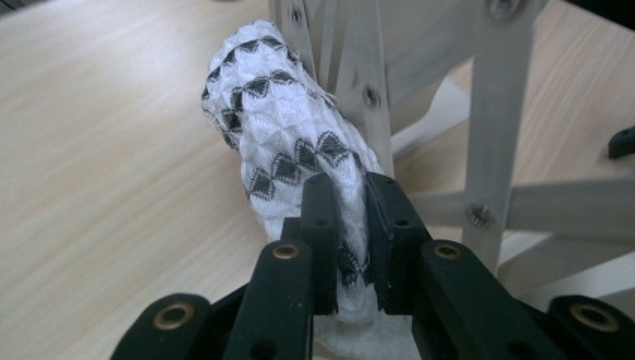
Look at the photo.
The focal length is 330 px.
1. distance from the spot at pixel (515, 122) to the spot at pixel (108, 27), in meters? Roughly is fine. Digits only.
0.32
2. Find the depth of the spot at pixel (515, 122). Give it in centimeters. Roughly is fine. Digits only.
8
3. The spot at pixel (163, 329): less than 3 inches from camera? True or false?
true
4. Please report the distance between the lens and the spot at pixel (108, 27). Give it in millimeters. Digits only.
276
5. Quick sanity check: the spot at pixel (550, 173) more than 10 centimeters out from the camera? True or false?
true
